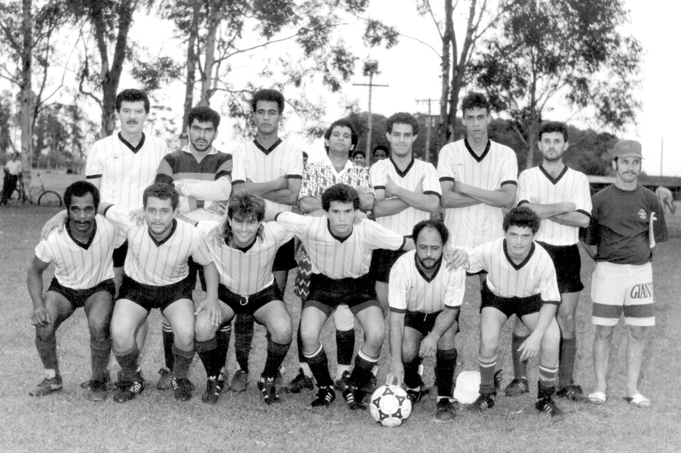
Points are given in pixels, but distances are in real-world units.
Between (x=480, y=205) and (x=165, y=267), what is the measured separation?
7.75 feet

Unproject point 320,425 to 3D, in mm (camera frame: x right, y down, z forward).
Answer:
(-124, 1259, 4160)

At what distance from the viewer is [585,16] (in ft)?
63.9

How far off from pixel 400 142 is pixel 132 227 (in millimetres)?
2018

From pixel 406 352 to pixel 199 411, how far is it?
1441mm

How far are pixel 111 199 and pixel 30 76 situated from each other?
60.2 feet

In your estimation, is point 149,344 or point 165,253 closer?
point 165,253

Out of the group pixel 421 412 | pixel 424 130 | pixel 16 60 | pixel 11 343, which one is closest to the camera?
pixel 421 412

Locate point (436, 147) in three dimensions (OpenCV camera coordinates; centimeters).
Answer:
(270, -222, 1847)

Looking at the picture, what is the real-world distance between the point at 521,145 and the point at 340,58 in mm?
19150

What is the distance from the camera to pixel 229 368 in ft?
18.0

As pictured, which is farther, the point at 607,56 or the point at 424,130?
the point at 424,130

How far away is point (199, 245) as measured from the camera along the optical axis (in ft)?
15.2

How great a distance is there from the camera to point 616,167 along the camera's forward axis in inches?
194

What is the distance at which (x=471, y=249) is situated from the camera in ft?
15.5

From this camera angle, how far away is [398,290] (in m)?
4.47

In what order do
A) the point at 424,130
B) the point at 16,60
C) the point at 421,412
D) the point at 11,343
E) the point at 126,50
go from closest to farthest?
the point at 421,412, the point at 11,343, the point at 126,50, the point at 16,60, the point at 424,130

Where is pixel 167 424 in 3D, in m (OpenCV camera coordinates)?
(-1.08, 1.23, 4.08)

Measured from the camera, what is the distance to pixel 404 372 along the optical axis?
454 centimetres

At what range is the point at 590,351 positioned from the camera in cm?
650

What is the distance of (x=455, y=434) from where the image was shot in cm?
408

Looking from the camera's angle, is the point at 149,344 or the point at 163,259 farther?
the point at 149,344

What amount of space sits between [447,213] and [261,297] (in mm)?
1600
